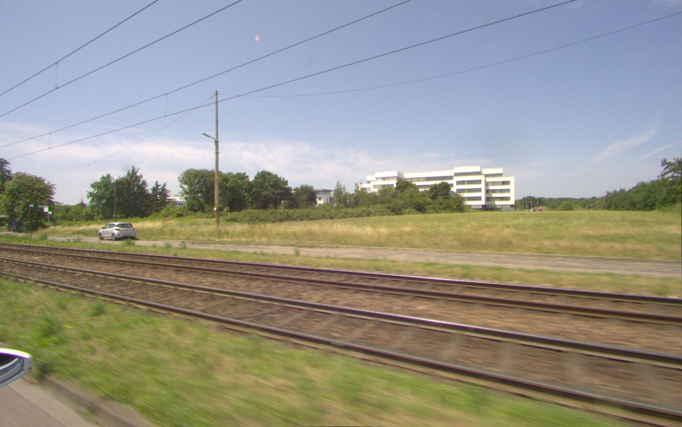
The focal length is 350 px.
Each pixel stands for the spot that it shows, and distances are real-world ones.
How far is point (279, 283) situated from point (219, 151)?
71.7 feet

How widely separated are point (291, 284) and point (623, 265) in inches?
447

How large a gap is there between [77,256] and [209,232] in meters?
11.3

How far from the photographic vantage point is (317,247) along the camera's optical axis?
1992 centimetres

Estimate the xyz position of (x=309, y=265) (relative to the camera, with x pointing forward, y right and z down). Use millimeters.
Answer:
(12222, -1112, 1540)

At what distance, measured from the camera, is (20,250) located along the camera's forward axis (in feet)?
64.2

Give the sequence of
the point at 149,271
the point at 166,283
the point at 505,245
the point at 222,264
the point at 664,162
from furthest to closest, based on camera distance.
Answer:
the point at 664,162 > the point at 505,245 > the point at 222,264 > the point at 149,271 > the point at 166,283

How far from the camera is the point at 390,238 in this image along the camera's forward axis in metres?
19.2

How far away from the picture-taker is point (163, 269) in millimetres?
12018

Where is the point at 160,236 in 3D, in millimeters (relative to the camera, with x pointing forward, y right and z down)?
(29408, -15287, 1361)

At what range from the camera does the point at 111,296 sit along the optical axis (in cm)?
796

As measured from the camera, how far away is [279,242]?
71.7 feet

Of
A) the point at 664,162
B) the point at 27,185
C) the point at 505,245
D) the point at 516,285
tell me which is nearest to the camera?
the point at 516,285

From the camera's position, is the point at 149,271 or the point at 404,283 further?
the point at 149,271

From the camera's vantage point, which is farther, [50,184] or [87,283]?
[50,184]

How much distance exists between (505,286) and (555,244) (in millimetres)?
9173

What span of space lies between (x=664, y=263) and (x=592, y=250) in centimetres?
224

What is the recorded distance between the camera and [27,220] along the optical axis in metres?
48.7

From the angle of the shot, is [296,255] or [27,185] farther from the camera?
[27,185]

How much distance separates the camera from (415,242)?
18242 mm

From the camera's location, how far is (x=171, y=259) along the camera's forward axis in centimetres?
1481

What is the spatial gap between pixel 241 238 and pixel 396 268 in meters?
16.4

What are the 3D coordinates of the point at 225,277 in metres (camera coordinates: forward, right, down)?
(10.25, -3.40, 1.61)
